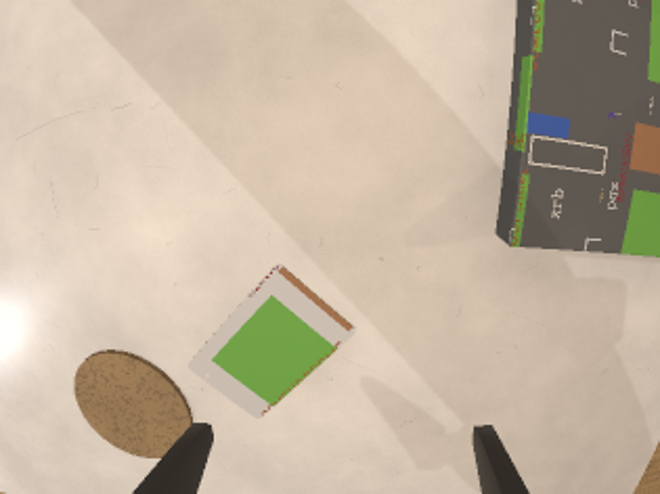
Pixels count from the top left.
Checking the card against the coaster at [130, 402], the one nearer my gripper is the card.
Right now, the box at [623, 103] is 180 mm from the gripper tips.
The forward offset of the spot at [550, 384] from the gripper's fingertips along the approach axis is 116 mm.
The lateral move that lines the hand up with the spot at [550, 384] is 115 mm right.
